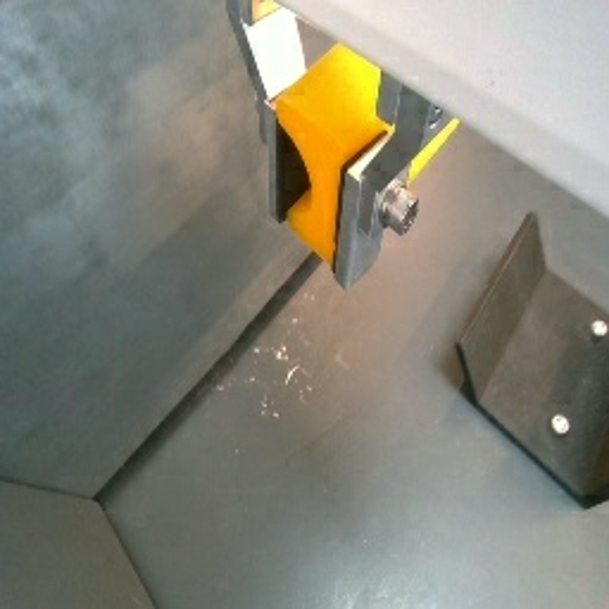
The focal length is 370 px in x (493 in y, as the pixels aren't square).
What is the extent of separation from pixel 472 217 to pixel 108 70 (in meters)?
0.30

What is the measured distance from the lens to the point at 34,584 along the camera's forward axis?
0.573 ft

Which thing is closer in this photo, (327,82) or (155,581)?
(327,82)

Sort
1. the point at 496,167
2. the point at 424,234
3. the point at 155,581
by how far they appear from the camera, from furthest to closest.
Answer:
the point at 496,167
the point at 424,234
the point at 155,581

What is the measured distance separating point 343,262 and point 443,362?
0.576ft

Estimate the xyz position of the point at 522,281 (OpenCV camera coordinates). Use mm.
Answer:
(169, -14, 279)

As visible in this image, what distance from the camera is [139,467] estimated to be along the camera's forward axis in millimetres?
240

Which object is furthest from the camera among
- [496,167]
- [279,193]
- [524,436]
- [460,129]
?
[460,129]

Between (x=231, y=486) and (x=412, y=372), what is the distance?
13.9 centimetres

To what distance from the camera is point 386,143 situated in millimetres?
104

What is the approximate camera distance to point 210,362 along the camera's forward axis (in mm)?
258

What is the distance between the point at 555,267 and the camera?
0.31m

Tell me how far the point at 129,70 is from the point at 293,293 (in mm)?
160

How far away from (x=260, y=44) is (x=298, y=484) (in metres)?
0.19

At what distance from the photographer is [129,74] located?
23.4 centimetres

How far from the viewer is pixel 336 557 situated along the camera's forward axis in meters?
0.22

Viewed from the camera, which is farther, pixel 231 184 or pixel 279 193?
pixel 231 184

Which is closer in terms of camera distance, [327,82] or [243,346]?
[327,82]

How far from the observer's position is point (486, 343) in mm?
254

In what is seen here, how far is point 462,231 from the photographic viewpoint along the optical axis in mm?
327

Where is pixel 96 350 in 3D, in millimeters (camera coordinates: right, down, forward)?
(-121, 20, 223)

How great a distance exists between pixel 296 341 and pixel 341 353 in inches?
1.35

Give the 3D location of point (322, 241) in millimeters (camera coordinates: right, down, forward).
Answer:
(9, -18, 138)
